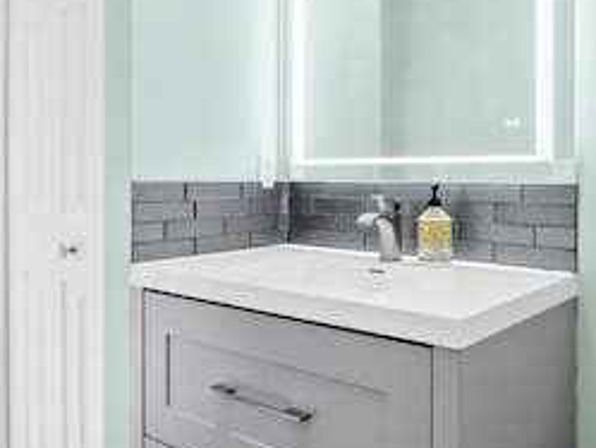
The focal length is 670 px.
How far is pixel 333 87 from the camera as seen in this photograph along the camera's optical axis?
1.98m

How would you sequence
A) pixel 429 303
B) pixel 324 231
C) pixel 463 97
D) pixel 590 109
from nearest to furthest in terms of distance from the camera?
pixel 429 303, pixel 590 109, pixel 463 97, pixel 324 231

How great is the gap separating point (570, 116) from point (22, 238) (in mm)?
1654

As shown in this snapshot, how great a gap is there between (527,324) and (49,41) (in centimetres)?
157

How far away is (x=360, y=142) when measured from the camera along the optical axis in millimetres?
1944

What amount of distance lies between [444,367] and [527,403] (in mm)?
316

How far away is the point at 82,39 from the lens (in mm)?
1858

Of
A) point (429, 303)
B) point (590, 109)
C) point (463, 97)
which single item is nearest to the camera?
point (429, 303)

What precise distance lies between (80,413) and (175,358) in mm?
566

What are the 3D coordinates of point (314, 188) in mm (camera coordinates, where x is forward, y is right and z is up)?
(2024, 56, 113)

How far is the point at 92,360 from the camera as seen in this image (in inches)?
74.1

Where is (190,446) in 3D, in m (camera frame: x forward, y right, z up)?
(1.54, -0.23, -0.49)

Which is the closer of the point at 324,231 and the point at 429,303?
the point at 429,303

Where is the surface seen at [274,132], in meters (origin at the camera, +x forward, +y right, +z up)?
(2.07, -0.07, 0.29)

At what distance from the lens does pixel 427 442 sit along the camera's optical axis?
3.59ft

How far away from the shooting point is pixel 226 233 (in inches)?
76.2

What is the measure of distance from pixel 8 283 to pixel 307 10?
51.0 inches

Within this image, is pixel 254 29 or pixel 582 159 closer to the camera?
pixel 582 159

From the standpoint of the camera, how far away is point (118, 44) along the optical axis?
1703 mm

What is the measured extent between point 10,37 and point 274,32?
845 mm

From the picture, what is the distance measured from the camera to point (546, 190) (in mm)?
1504

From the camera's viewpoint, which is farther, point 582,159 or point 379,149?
point 379,149

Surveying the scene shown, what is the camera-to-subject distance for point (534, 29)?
1536 millimetres
